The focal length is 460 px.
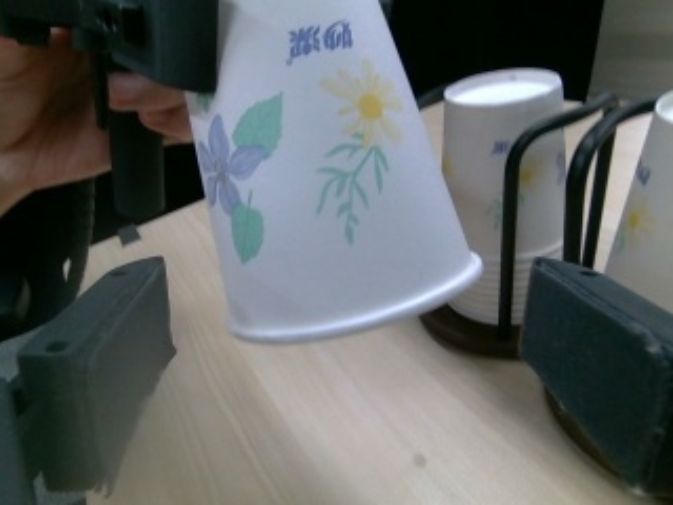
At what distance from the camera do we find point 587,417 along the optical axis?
0.270 feet

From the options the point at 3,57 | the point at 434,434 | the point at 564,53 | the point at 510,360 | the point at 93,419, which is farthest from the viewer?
the point at 564,53

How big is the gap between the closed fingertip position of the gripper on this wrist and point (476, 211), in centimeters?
14.4

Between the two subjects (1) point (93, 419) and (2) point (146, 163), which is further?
(2) point (146, 163)

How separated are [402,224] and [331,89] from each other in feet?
0.10

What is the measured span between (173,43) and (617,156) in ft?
1.46

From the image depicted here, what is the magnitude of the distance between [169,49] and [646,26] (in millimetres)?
1277

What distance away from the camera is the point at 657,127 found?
5.99 inches

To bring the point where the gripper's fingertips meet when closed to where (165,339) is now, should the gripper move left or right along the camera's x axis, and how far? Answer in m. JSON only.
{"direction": "left", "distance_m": 0.036}

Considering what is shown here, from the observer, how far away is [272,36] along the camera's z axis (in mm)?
91

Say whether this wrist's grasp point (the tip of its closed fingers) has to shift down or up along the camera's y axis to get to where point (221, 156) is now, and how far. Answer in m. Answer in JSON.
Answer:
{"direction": "up", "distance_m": 0.028}

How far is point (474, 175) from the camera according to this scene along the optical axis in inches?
8.97

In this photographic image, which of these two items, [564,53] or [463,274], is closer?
[463,274]

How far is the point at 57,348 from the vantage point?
63mm

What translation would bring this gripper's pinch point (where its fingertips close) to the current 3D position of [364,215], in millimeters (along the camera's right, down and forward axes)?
(5, -14, -16)

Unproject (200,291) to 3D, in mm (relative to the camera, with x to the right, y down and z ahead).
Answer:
(-112, 32, 371)

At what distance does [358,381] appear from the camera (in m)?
0.26

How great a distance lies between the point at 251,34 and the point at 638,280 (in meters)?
0.16

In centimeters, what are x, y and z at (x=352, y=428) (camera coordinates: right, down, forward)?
(0.8, 9.1, 23.8)

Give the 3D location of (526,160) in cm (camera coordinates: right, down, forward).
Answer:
(8.8, -4.3, 21.8)

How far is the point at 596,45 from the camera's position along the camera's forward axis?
1145 millimetres

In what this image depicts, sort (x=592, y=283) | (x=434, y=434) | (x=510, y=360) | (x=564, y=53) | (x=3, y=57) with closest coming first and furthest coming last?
1. (x=592, y=283)
2. (x=3, y=57)
3. (x=434, y=434)
4. (x=510, y=360)
5. (x=564, y=53)

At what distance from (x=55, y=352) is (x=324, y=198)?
0.06 m

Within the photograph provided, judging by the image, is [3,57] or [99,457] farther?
[3,57]

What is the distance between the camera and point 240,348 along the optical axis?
30.5 cm

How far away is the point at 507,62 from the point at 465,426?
105.3cm

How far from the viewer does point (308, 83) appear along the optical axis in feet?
0.30
